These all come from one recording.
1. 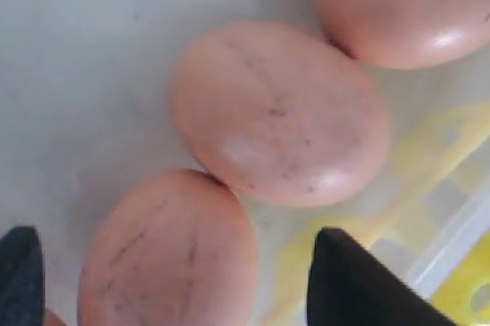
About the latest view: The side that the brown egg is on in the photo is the left.
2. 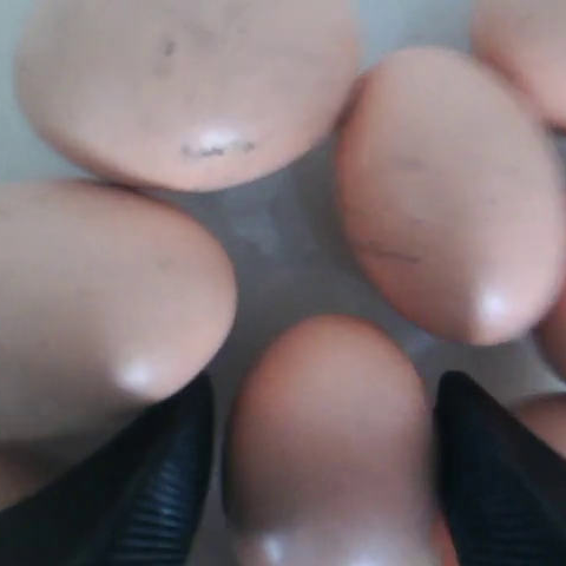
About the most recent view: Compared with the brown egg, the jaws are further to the left in the image.
